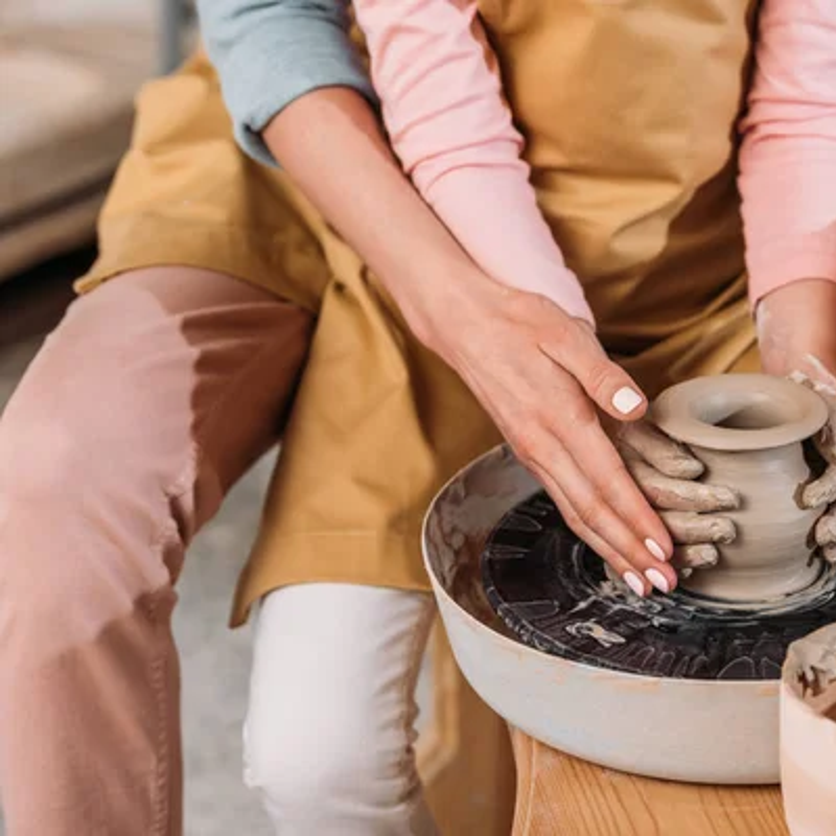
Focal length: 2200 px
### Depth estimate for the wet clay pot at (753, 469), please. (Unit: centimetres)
115.9 cm

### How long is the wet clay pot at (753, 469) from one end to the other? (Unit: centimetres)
12.1 cm

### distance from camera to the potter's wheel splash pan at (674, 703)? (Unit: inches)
42.3 in

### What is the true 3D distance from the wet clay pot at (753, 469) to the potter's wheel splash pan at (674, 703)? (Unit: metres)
0.148 m

